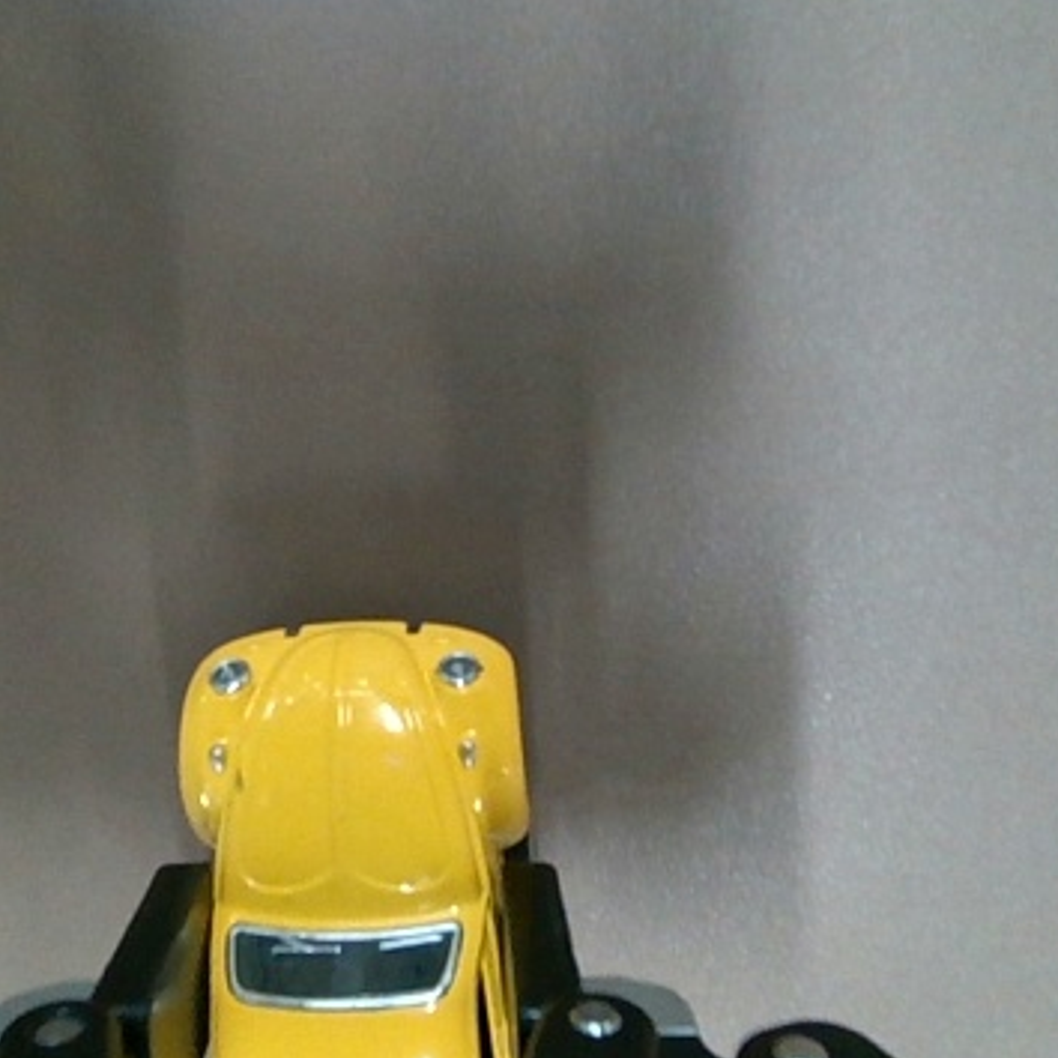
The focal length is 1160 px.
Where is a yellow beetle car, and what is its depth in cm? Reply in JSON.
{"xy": [351, 748], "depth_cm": 13.5}
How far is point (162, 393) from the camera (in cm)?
16.4
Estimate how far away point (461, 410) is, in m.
0.161
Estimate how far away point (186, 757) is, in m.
0.143
